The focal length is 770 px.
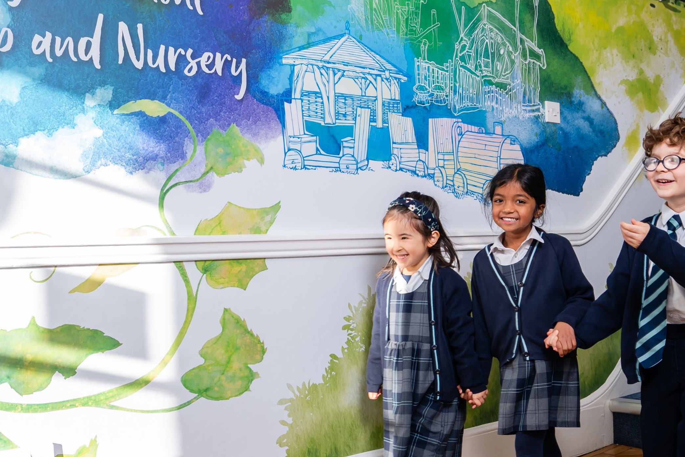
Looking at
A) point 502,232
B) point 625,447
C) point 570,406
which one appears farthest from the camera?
point 625,447

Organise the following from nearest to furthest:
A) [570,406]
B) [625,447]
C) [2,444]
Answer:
[2,444] < [570,406] < [625,447]

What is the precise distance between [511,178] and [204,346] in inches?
37.9

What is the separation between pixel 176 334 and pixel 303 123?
710 mm

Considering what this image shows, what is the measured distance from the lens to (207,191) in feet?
6.94

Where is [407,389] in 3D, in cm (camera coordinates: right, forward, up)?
(18, 219, -45)

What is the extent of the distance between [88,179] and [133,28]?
405 millimetres

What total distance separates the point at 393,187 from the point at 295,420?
79 cm

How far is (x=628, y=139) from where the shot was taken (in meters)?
3.36

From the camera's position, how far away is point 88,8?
1.93 m

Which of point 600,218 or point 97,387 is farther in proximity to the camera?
point 600,218

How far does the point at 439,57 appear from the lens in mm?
2654

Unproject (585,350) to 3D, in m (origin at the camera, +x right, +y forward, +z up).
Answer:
(0.92, 2.90, -0.46)

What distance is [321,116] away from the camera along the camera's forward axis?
7.66ft

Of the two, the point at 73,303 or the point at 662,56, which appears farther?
the point at 662,56

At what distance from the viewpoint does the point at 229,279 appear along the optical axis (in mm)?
2154

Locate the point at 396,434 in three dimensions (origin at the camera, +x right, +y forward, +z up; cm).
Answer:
(15, 218, -58)

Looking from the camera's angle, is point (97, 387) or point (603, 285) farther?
point (603, 285)

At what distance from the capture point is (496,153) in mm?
2825

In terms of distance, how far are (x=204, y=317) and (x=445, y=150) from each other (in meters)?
1.05

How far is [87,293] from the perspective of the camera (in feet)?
6.30

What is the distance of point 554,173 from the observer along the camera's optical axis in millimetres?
3037

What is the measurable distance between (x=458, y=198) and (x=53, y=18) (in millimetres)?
1436
